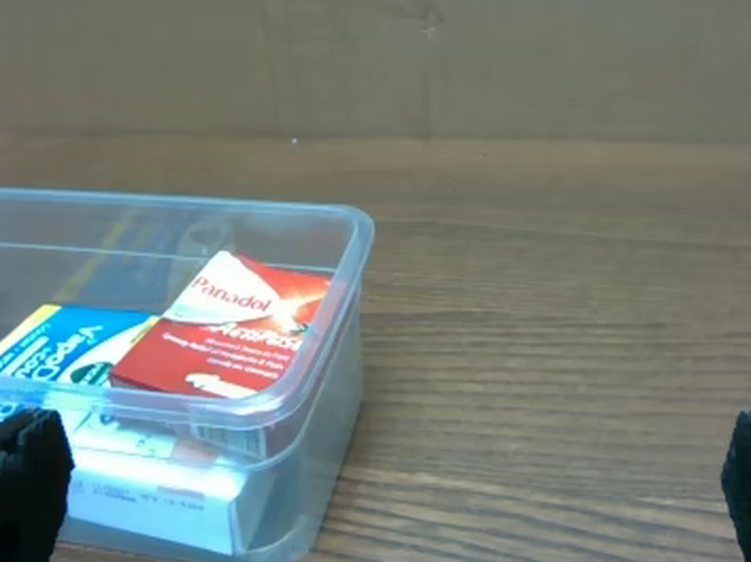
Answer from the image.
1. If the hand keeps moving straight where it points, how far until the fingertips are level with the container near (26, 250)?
approximately 25.9 centimeters
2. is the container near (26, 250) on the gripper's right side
no
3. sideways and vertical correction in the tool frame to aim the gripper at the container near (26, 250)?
20.1 centimeters left / 11.4 centimeters down
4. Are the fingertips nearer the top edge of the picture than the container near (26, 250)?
no
